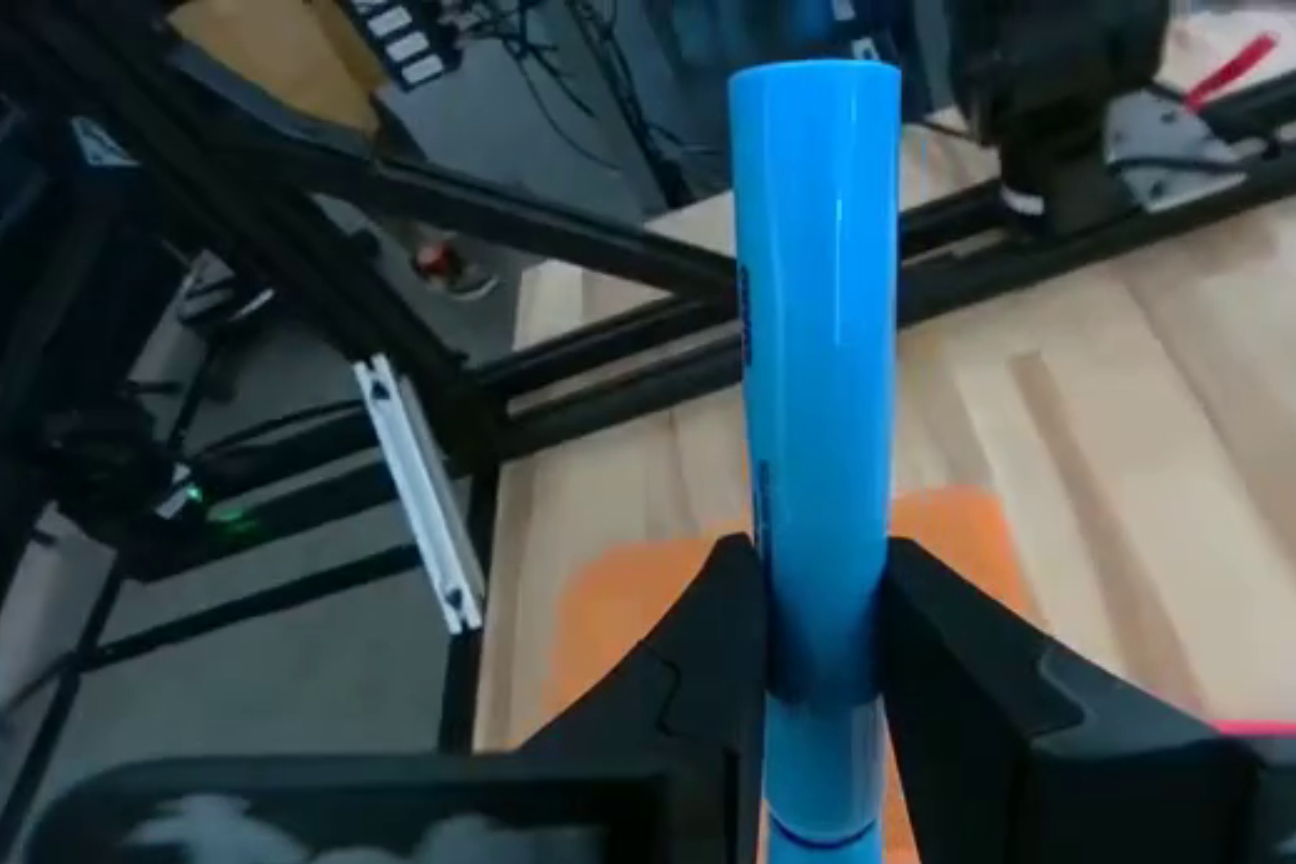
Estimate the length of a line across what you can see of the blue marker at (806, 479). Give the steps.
Physical size ≈ 1.6 cm
Endpoints: (750, 479), (890, 479)
Apparent size = 890 - 750 = 140 px
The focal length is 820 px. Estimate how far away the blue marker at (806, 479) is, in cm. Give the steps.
Distance from the camera = focal length · physical size / apparent size = 820 · 1.6 / 140 = 9.4 cm
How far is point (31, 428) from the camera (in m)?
0.46
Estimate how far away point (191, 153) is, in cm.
32.5
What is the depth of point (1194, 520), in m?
0.34
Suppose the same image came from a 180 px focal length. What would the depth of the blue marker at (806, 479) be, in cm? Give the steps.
Distance from the camera = focal length · physical size / apparent size = 180 · 1.6 / 140 = 2.1 cm
